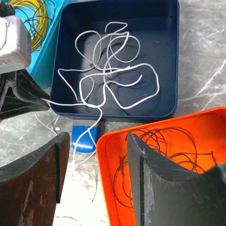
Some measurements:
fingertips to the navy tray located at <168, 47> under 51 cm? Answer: Yes
